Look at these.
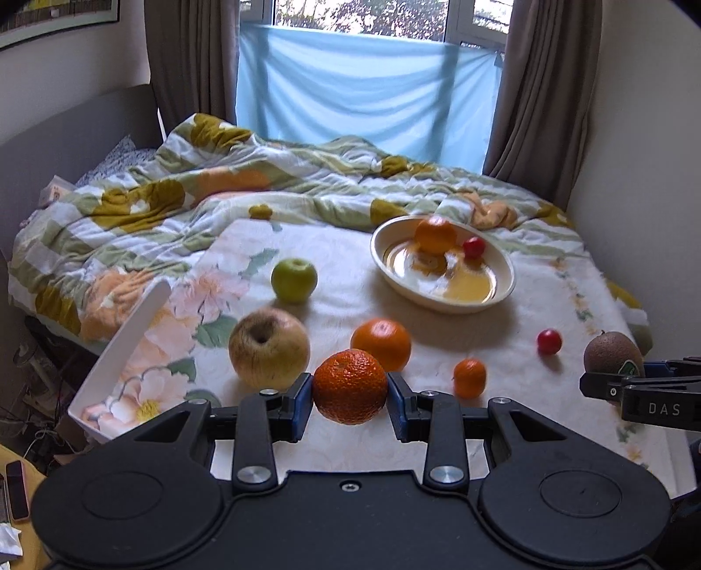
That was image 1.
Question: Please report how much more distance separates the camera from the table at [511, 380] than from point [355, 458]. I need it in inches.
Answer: Approx. 2.6 in.

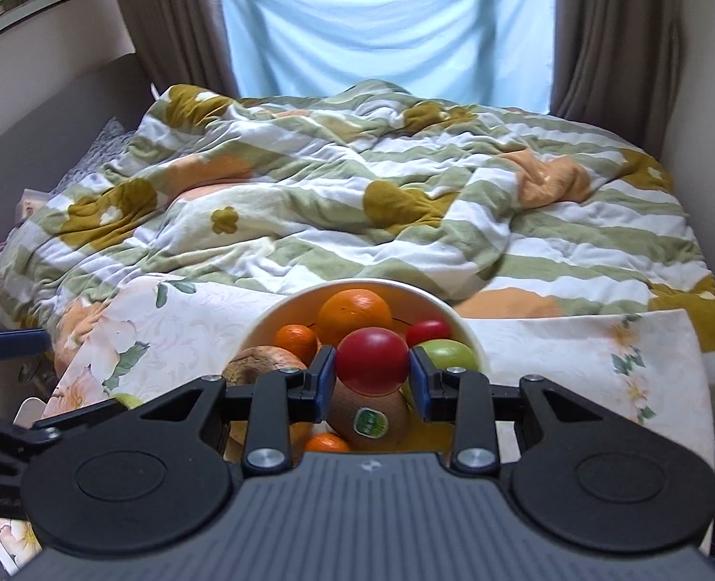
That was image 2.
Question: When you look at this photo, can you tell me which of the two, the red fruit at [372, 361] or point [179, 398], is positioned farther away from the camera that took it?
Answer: The red fruit at [372, 361].

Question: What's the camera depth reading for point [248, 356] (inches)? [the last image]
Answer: Approx. 9.0 in.

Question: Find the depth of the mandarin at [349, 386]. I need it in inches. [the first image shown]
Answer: Approx. 5.1 in.

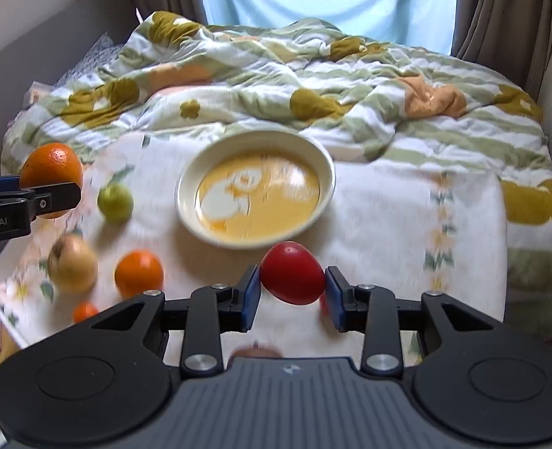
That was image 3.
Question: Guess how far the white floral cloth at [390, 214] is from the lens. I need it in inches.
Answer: Approx. 14.0 in.

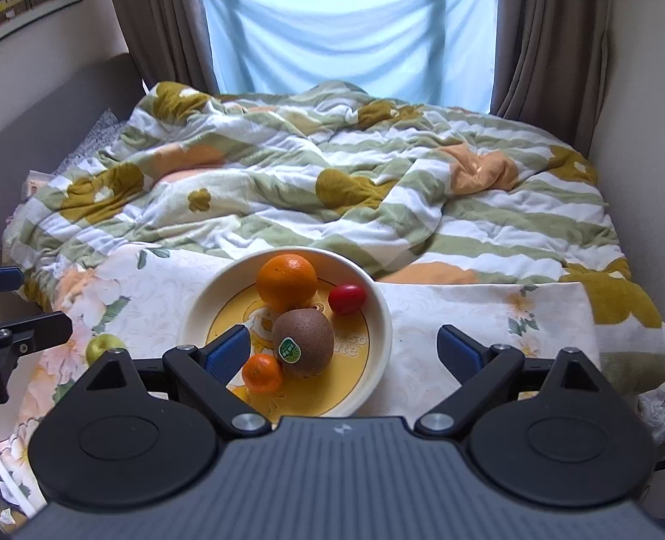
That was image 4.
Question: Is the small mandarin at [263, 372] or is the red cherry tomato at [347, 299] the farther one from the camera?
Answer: The red cherry tomato.

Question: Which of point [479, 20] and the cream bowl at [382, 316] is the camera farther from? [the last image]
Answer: Point [479, 20].

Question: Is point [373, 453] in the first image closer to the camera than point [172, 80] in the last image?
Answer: Yes.

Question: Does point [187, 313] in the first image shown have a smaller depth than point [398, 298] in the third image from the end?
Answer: No.

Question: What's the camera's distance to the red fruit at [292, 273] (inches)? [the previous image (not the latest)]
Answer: Approx. 5.4 in.

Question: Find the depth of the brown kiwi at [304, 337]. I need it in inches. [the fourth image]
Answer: Approx. 10.2 in.

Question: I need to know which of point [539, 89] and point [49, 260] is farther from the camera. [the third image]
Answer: Point [539, 89].

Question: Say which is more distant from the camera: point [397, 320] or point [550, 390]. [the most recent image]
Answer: Point [397, 320].

